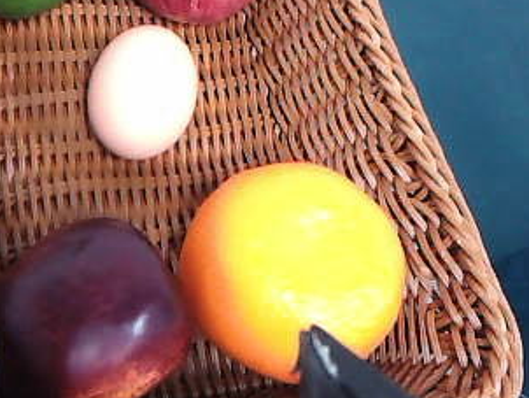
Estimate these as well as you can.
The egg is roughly 4.3 centimeters across.
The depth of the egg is 30.8 centimeters.
